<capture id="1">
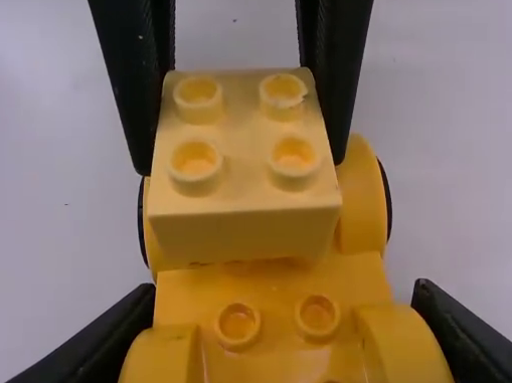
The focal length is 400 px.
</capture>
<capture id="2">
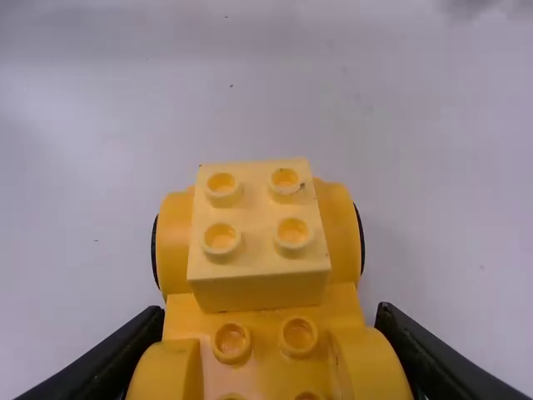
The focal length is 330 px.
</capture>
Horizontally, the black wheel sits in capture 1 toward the right.
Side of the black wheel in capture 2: left.
